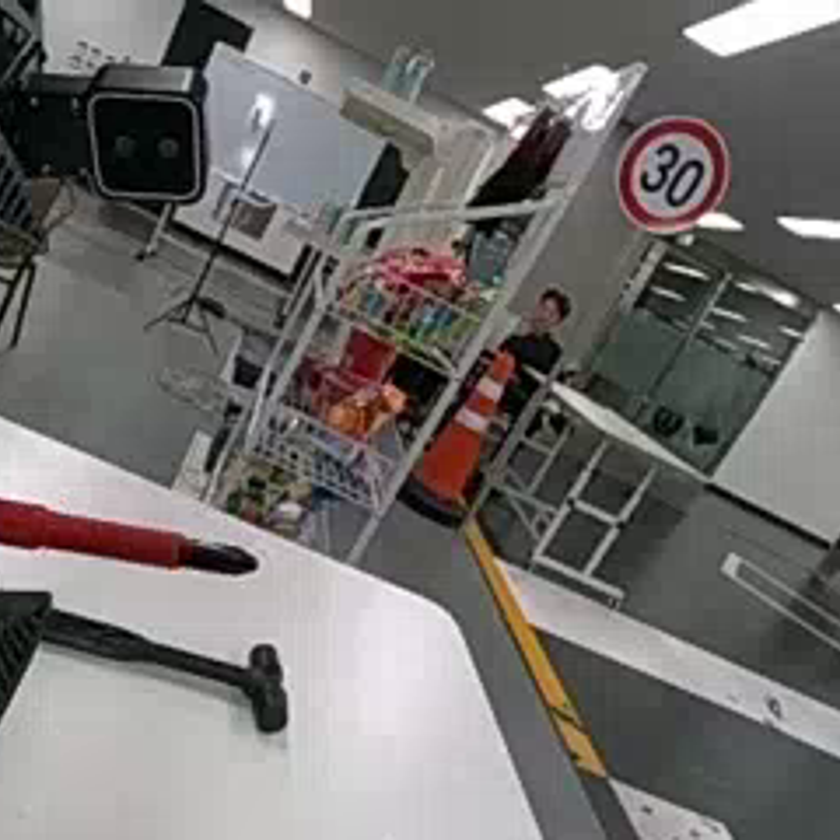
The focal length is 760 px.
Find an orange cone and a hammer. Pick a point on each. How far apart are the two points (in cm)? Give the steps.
Orange cone: pixel (435, 488), depth: about 352.5 cm
Hammer: pixel (110, 642), depth: about 49.5 cm
Offset in the image plane: about 73.7 cm
Depth offset = 352.5 - 49.5 = 303.0 cm
Distance = sqrt(offset in the image plane^2 + depth offset^2) = sqrt(73.7^2 + 303.0^2) = 311.8 cm
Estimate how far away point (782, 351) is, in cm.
656.7
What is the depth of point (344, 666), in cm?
62.5
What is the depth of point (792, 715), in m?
3.164
